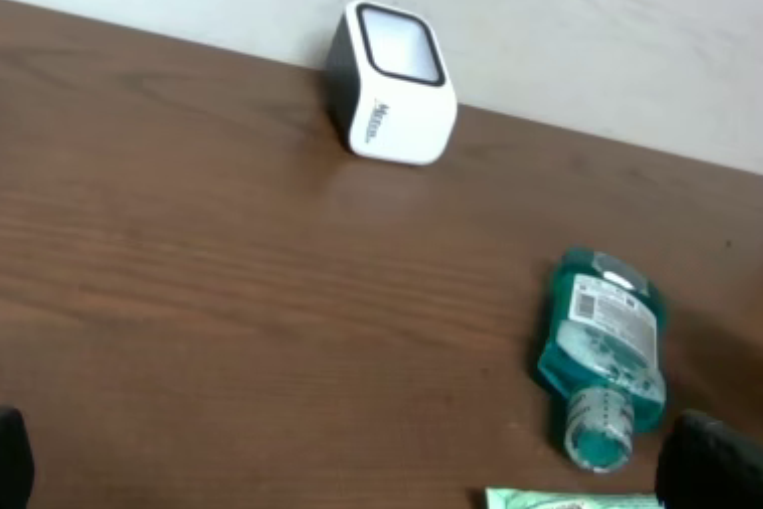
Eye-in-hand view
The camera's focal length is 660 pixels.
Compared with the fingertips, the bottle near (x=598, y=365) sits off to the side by 13.9 centimeters right.
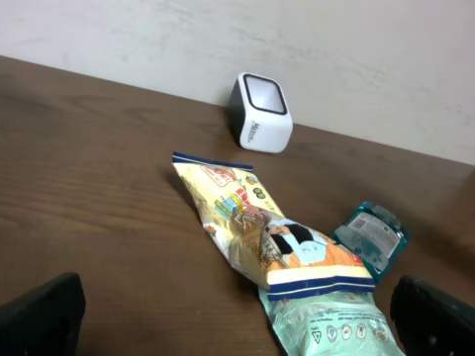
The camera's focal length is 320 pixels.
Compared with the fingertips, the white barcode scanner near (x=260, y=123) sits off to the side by 3.7 centimeters right.
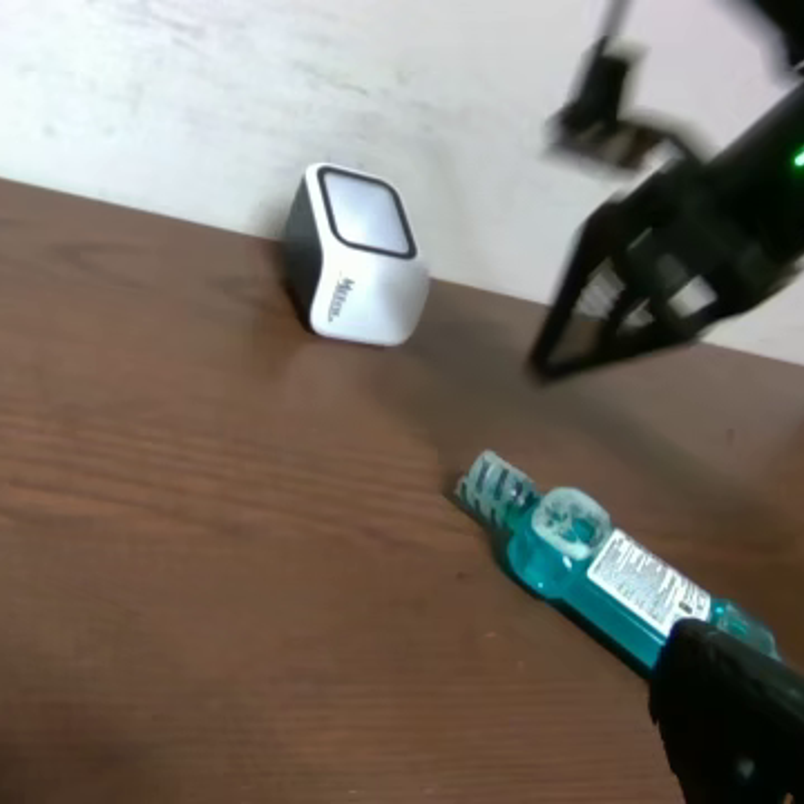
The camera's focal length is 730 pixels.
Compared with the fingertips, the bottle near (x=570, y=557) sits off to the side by 13.3 centimeters right.
